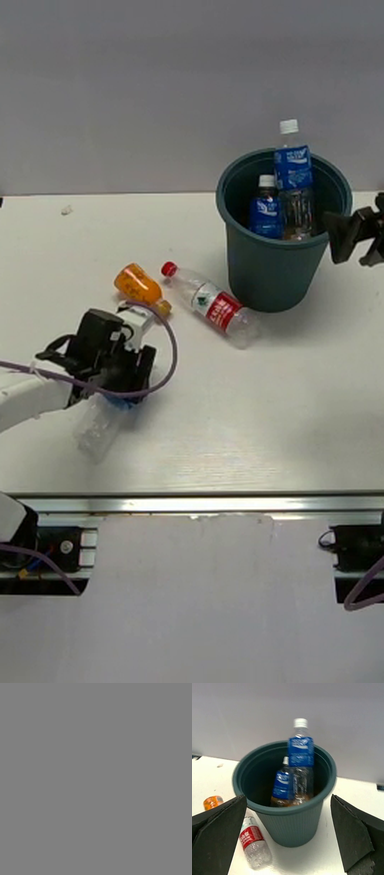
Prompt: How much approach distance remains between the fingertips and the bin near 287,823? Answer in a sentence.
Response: Only counting the approach direction, the bin near 287,823 is forward of the fingertip plane by 5.7 cm.

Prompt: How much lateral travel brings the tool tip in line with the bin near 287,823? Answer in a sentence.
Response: For the fingers to line up with the bin near 287,823, the hand should shift 1.0 cm to the left.

